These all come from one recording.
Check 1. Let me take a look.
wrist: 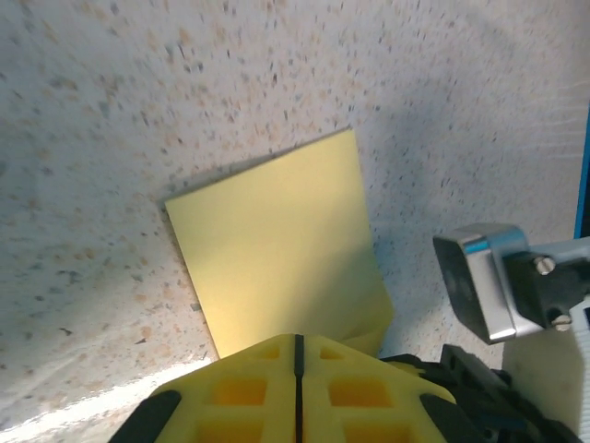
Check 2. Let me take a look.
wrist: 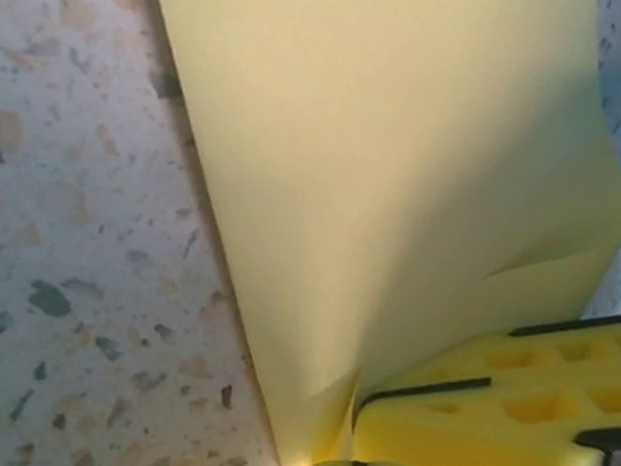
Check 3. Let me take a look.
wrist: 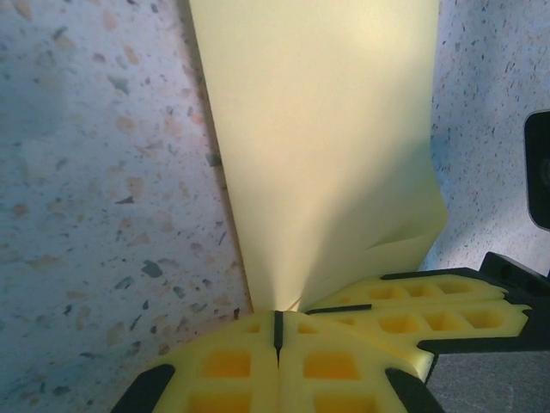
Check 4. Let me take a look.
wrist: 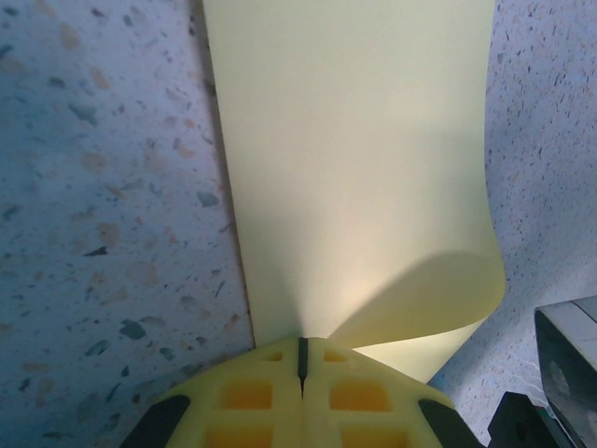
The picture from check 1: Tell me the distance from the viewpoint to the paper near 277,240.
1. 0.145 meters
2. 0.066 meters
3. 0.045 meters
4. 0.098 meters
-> 1
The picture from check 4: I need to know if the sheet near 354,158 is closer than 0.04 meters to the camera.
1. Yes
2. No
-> 2
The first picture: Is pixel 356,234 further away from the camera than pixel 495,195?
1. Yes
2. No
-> 2
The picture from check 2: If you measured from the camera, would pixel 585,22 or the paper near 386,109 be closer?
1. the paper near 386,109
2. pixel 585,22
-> 1
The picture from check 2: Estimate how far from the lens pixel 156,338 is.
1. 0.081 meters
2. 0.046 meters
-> 1
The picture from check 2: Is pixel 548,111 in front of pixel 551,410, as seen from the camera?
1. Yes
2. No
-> 2
